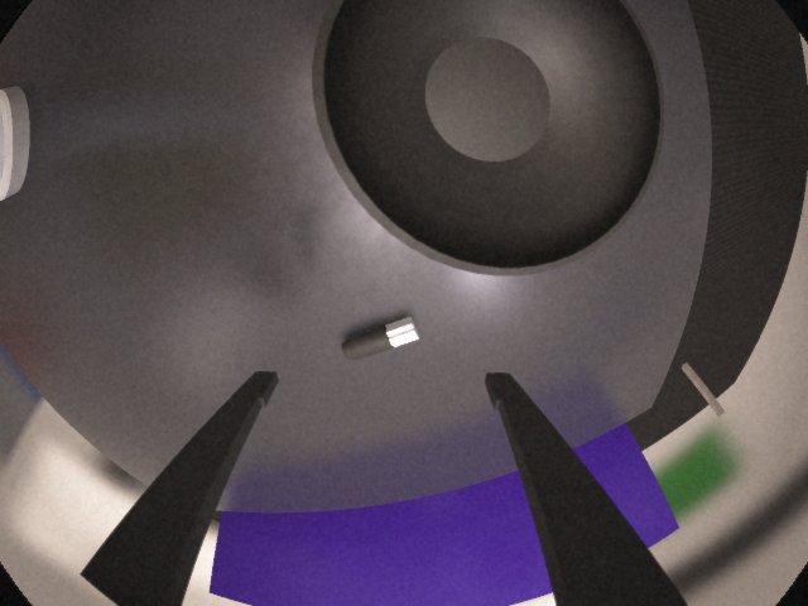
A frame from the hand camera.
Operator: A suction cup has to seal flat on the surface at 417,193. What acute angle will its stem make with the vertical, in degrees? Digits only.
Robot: 44
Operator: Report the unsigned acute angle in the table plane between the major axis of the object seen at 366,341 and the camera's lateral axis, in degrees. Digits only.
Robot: 21
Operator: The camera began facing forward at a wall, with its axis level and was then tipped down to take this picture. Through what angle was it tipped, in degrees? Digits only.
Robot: 56
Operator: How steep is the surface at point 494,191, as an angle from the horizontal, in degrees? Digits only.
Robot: 33
